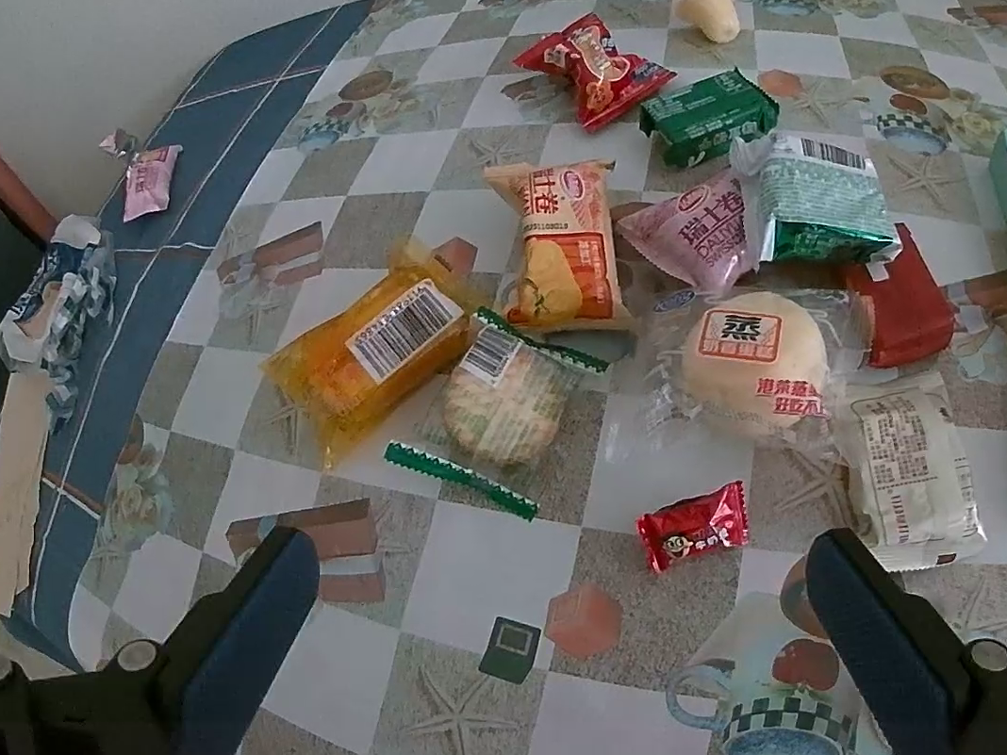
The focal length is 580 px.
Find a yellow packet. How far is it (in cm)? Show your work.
Position in the image: (349, 371)
Endpoints: (340, 313), (409, 393)
Span in the image = √((409 - 340)² + (393 - 313)²) = 106 px
Real span ≈ 4.9 cm
Depth = focal length · real span / span in the image = 580 · 4.9 / 106 = 26.8 cm
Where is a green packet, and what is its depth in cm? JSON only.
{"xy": [726, 108], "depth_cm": 29.6}
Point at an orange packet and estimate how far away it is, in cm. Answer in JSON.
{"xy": [569, 283], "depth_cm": 25.1}
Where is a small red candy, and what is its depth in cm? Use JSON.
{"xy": [684, 529], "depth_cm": 20.5}
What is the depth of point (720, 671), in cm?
19.2
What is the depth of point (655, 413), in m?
0.248
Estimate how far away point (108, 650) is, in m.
0.239
